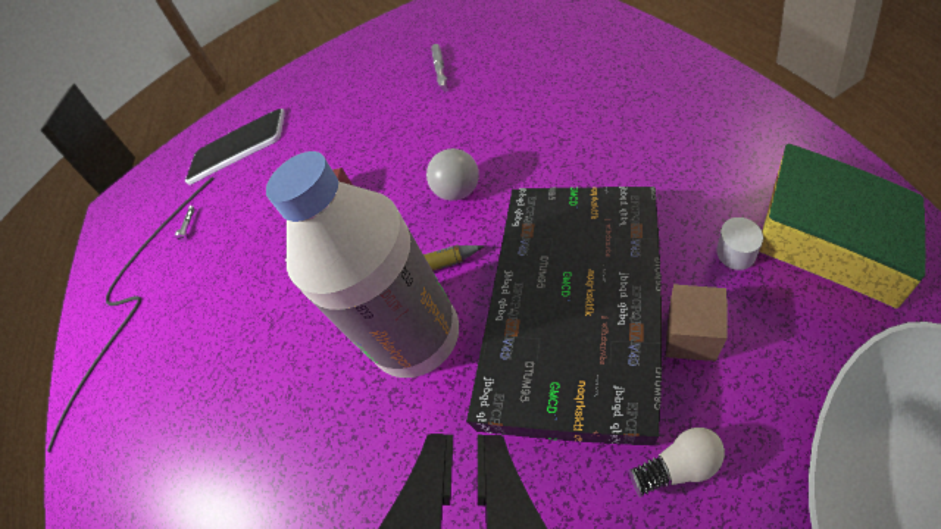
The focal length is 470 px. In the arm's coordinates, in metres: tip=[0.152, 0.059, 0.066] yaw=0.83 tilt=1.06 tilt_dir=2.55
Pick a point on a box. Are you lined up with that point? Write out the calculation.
Box: pixel (574, 319)
Where the gripper would land if lowered vertically: (524, 490)
Error right in the image ≈ 0.034 m
Error up in the image ≈ 0.088 m
Image right, in the arm's axes = (cos(yaw), sin(yaw)) = (cos(0.83), sin(0.83)) = (0.675, 0.738)
Image up, in the arm's axes = (-sin(yaw), cos(yaw)) = (-0.738, 0.675)
Move = error right · image right + error up · image up = 0.034 · (0.675, 0.738) + 0.088 · (-0.738, 0.675) = (-0.042, 0.084) m
Goal = tip + move = (0.152, 0.059) + (-0.042, 0.084) = (0.110, 0.143) m
Length of the move = √((-0.042)² + 0.084²) = 0.094 m
Lined up (within 0.02 m)? 0.094 ≥ 0.02, so no
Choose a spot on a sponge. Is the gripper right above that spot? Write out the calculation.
Sponge: pixel (846, 225)
Where the gripper would land if lowered vertically: (524, 490)
Error right in the image ≈ 0.212 m
Error up in the image ≈ 0.112 m
Image right, in the arm's axes = (cos(yaw), sin(yaw)) = (cos(0.83), sin(0.83)) = (0.675, 0.738)
Image up, in the arm's axes = (-sin(yaw), cos(yaw)) = (-0.738, 0.675)
Move = error right · image right + error up · image up = 0.212 · (0.675, 0.738) + 0.112 · (-0.738, 0.675) = (0.060, 0.232) m
Goal = tip + move = (0.152, 0.059) + (0.060, 0.232) = (0.212, 0.291) m
Length of the move = √(0.060² + 0.232²) = 0.240 m
Lined up (within 0.02 m)? 0.240 ≥ 0.02, so no
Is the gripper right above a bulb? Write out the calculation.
Bulb: pixel (681, 462)
Where the gripper would land if lowered vertically: (524, 490)
Error right in the image ≈ 0.080 m
Error up in the image ≈ 0.001 m
Image right, in the arm's axes = (cos(yaw), sin(yaw)) = (cos(0.83), sin(0.83)) = (0.675, 0.738)
Image up, in the arm's axes = (-sin(yaw), cos(yaw)) = (-0.738, 0.675)
Move = error right · image right + error up · image up = 0.080 · (0.675, 0.738) + 0.001 · (-0.738, 0.675) = (0.053, 0.060) m
Goal = tip + move = (0.152, 0.059) + (0.053, 0.060) = (0.205, 0.119) m
Length of the move = √(0.053² + 0.060²) = 0.080 m
Lined up (within 0.02 m)? 0.080 ≥ 0.02, so no
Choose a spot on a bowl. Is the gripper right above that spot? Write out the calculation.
Bowl: pixel (881, 437)
Where the gripper would land if lowered vertically: (524, 490)
Error right in the image ≈ 0.207 m
Error up in the image ≈ -0.009 m (as if seen from straight overhead; perspective puts the point's pixel above the landing spot)
Image right, in the arm's axes = (cos(yaw), sin(yaw)) = (cos(0.83), sin(0.83)) = (0.675, 0.738)
Image up, in the arm's axes = (-sin(yaw), cos(yaw)) = (-0.738, 0.675)
Move = error right · image right + error up · image up = 0.207 · (0.675, 0.738) + (-0.009) · (-0.738, 0.675) = (0.146, 0.147) m
Goal = tip + move = (0.152, 0.059) + (0.146, 0.147) = (0.298, 0.206) m
Length of the move = √(0.146² + 0.147²) = 0.207 m
Lined up (within 0.02 m)? 0.207 ≥ 0.02, so no
